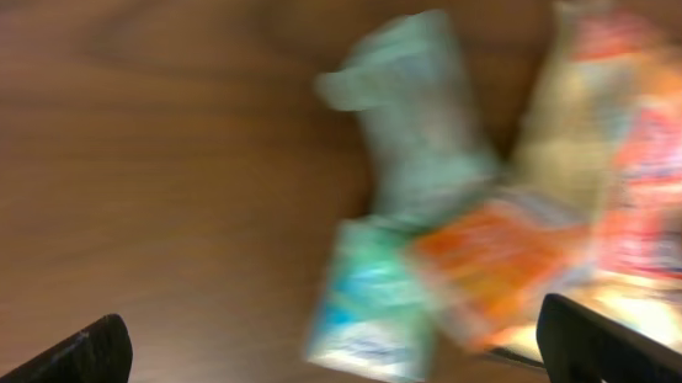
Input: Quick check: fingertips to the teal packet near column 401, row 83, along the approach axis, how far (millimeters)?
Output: 180 millimeters
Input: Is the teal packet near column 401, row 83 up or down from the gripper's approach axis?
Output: up
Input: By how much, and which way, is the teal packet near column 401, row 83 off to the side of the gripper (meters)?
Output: 0.05 meters to the right
